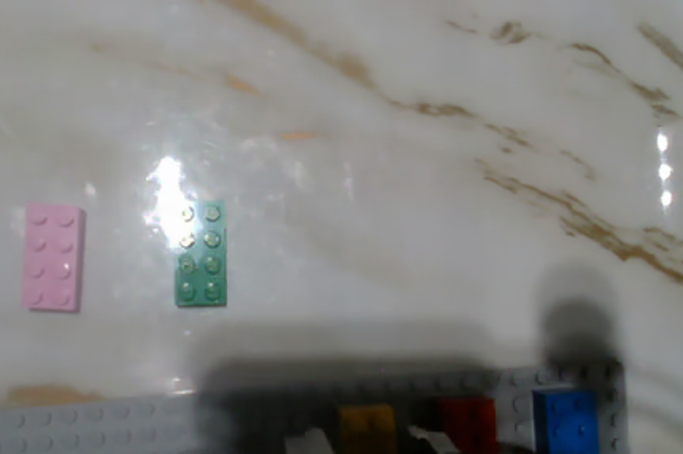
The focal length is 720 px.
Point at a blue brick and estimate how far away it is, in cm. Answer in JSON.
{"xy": [563, 407], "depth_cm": 22.6}
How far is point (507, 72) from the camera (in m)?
0.234
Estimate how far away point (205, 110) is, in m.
0.229
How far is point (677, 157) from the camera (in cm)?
23.8
